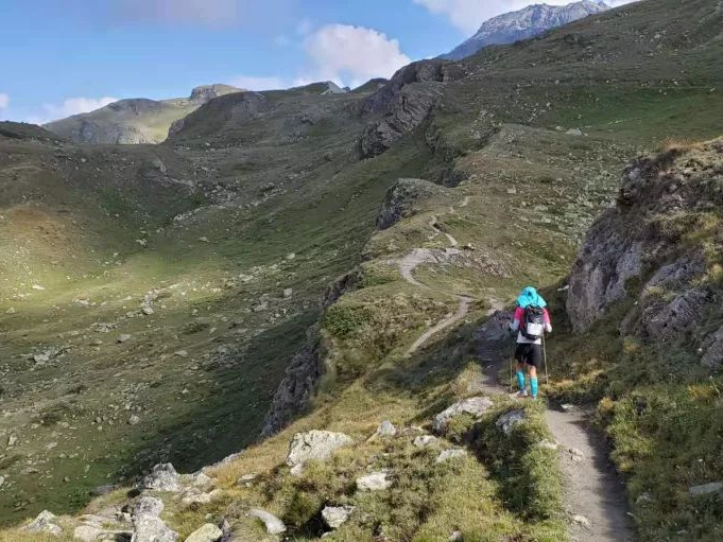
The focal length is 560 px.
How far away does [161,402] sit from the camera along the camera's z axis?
44.9m

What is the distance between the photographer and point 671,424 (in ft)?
40.9

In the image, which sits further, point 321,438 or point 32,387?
point 32,387

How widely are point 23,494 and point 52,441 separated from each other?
570 cm

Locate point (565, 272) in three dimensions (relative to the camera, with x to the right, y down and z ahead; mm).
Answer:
(17095, 88, 45366)

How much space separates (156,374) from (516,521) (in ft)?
145

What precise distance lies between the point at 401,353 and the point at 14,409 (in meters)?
35.1

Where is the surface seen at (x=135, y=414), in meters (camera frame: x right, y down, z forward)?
(-16.96, 10.86, 43.92)

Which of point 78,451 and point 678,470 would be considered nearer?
point 678,470

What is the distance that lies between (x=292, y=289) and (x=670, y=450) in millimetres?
53319

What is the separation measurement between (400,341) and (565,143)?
54081mm

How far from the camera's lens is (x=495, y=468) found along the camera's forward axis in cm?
1346

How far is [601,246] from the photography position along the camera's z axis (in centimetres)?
2629

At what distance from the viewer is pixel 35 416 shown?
4479cm

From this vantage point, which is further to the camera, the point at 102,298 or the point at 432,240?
the point at 102,298

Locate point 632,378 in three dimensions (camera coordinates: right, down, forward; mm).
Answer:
(7780, 3075, 15409)

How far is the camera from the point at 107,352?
5718 cm

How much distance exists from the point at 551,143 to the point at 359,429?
2557 inches

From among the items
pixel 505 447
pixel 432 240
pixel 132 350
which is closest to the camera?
pixel 505 447

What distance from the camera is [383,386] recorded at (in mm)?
26000

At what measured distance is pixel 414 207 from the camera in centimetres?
5614

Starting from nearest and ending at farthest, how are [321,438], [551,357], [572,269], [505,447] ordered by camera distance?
[505,447] → [321,438] → [551,357] → [572,269]

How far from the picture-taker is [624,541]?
32.8ft
